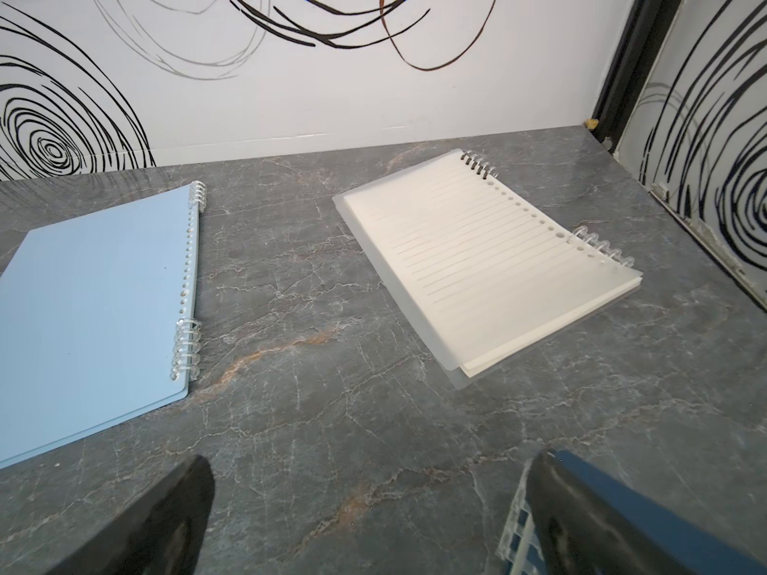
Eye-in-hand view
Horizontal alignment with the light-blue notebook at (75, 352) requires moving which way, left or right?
left
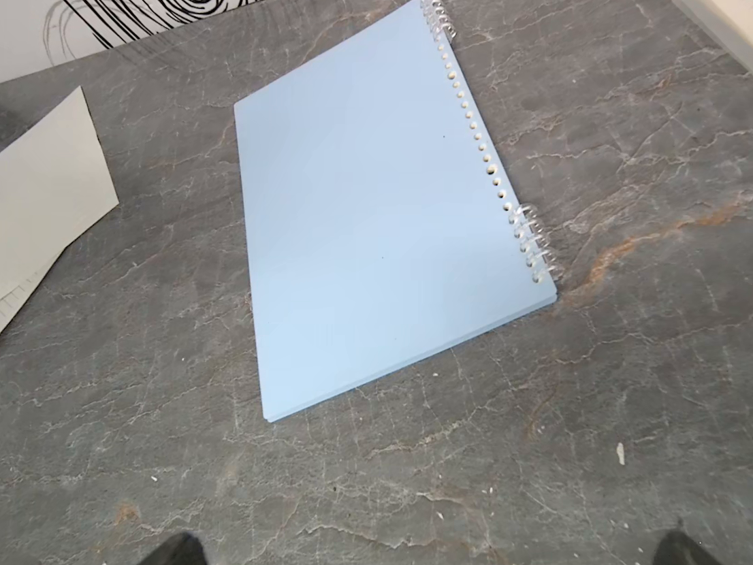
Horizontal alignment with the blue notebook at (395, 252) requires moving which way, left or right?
left
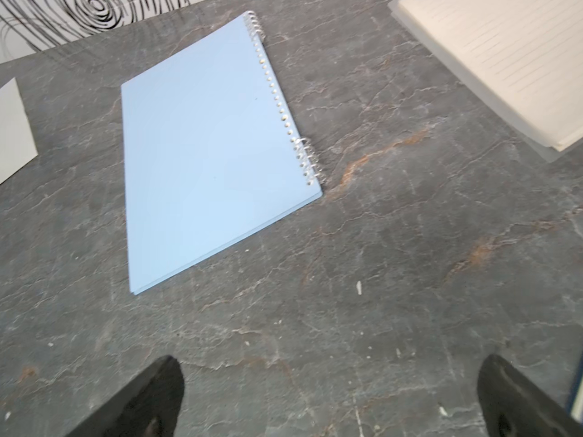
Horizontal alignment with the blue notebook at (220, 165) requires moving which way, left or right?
left
